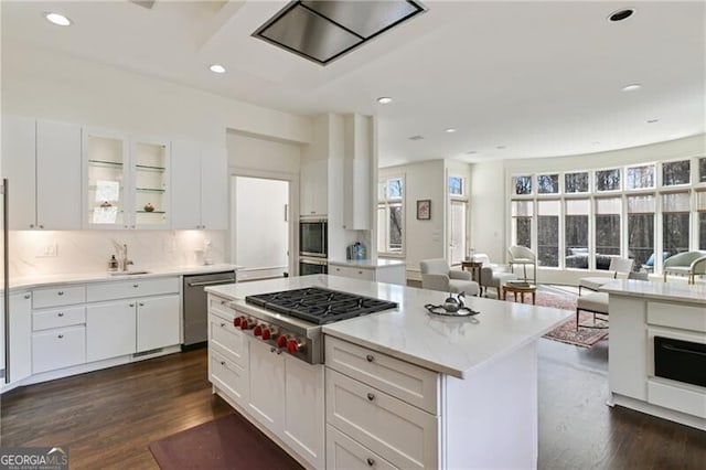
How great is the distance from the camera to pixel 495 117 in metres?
5.29

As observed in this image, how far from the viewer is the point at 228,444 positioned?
2.24m

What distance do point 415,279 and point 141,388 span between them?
6.50 meters

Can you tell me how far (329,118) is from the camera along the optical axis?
5.12 meters

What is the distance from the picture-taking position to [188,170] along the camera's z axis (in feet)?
13.4

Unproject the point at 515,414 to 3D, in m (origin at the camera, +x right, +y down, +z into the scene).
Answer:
(0.76, 0.84, 1.69)

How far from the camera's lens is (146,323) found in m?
3.61

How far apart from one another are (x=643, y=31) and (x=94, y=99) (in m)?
4.97

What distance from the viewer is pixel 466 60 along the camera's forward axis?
3.40m

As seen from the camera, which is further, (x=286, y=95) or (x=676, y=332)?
(x=286, y=95)

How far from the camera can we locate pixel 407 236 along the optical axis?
8992mm

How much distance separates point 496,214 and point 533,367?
305 inches

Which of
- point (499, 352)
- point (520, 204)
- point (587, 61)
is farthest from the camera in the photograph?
point (520, 204)

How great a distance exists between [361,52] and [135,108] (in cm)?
271

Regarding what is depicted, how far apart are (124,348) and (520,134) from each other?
21.3 ft

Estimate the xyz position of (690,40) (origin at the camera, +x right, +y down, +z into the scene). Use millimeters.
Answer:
(2909, -1680, 3102)

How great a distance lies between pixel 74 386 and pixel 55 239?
1.43m

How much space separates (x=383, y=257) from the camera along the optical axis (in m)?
9.40

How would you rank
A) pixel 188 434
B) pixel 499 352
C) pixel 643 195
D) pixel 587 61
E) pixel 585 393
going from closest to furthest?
1. pixel 499 352
2. pixel 188 434
3. pixel 585 393
4. pixel 587 61
5. pixel 643 195

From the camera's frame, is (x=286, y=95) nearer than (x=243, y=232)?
Yes

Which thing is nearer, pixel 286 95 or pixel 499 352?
pixel 499 352

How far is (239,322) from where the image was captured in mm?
2205

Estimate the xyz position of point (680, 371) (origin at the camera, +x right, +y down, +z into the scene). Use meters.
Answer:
(2.20, 0.92, 2.42)
